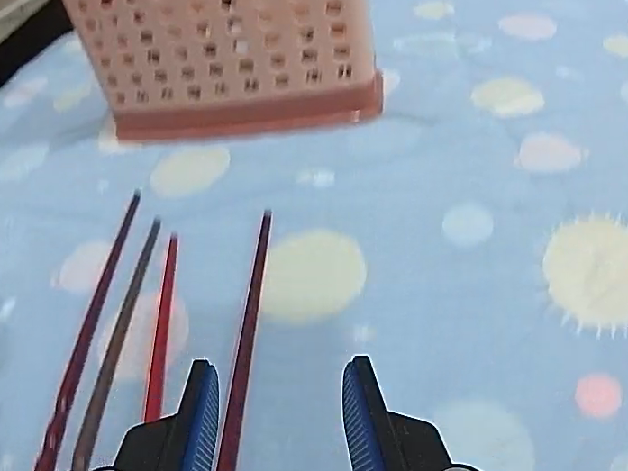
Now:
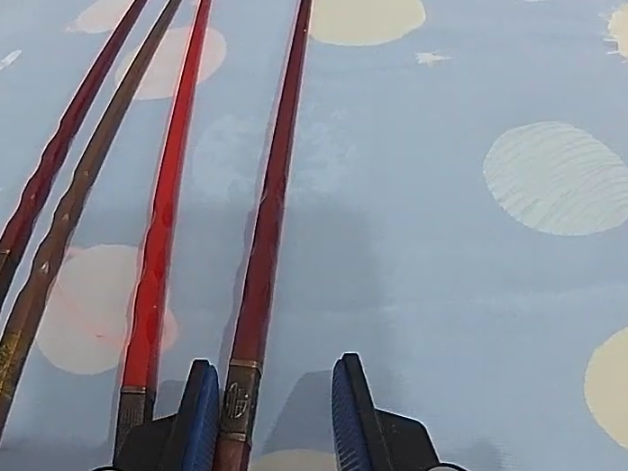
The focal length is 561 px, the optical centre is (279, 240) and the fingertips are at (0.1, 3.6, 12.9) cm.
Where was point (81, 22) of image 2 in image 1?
[64, 275]
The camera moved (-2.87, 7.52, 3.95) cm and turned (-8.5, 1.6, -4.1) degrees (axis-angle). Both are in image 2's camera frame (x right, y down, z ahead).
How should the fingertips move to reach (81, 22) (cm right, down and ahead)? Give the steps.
Match in image 1: (64, 275)
Lens distortion: too large to triangulate
Estimated depth ≈ 25.1 cm
Right of the camera ≈ -9.8 cm
Down from the camera ≈ -10.9 cm
Offset = (right, down, depth) - fingertips = (-9.8, -10.9, 25.1) - (0.1, 3.6, 12.9) = (-9.9, -14.5, 12.2) cm
Would the fingertips close on that exact spot? no
